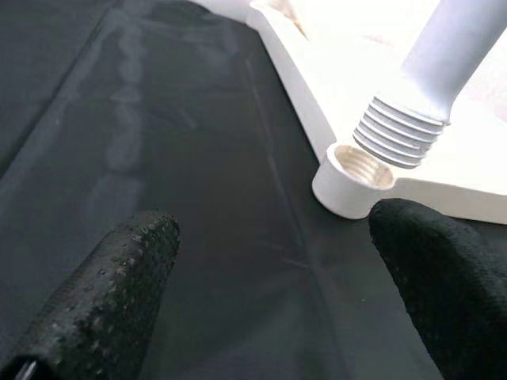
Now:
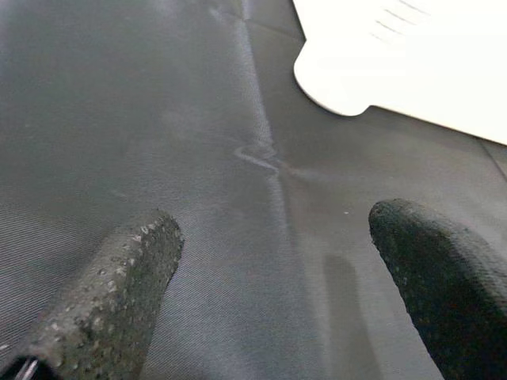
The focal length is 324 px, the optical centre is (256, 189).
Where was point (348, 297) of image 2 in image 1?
[376, 370]
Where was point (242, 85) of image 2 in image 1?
[276, 203]
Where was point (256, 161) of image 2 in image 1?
[293, 263]
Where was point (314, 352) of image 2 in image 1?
out of view
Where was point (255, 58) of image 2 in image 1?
[283, 180]
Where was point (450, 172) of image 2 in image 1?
hidden
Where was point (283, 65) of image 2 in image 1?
[304, 183]
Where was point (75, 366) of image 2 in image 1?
on the gripper
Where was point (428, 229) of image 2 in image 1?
on the gripper
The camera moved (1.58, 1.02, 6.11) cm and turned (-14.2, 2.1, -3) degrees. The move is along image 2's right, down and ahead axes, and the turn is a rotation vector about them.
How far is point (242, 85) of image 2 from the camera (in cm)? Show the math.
In image 1: (276, 203)
Lens distortion: small
Without the rotation = (276, 203) rotated by (14.2, -2.1, 3) degrees = (266, 123)
Disparity in y = 123 - 85 = 38 px
Pixels from centre = 123 - 189 = -66 px
Depth = (focal length * move down - pixels from centre * move ahead) / disparity = (324 * 1.02 - (-66) * 6.11) / 38 = (330.48 - (-403.26)) / 38 = 733.74 / 38 = 19.3 cm
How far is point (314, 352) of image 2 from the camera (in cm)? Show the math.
In image 1: out of view, so can't triangulate
Estimated depth: about 12.2 cm
